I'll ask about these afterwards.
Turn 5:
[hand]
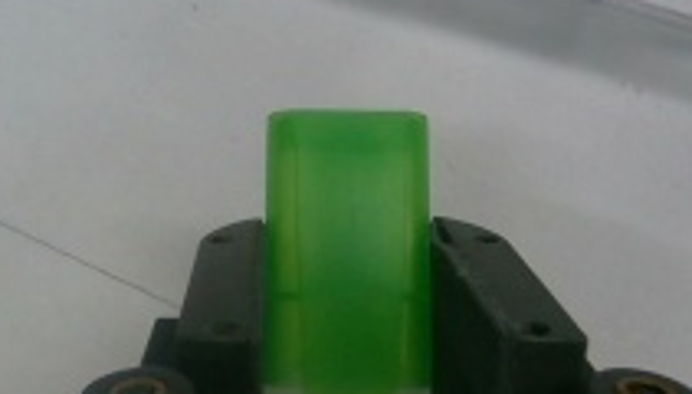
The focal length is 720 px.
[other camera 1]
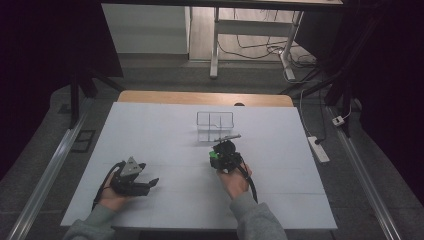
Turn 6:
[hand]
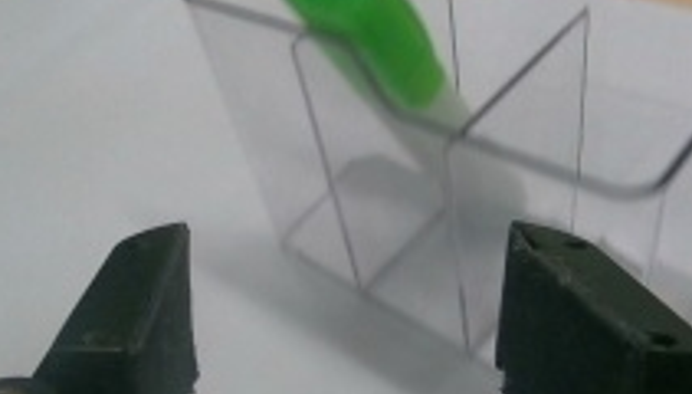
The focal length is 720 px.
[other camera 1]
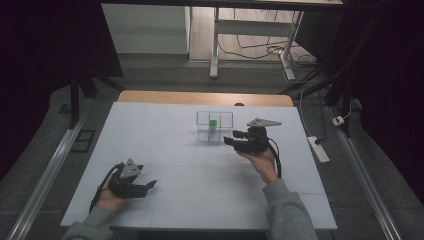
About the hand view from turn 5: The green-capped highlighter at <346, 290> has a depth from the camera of 9.0 centimetres.
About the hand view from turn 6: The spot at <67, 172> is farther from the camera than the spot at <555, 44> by 13.0 centimetres.
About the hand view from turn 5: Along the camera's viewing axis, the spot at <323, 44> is 17.2 centimetres out.
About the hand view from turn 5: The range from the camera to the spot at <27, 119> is 16.4 centimetres.
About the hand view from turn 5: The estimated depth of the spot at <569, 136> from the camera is 16.2 centimetres.
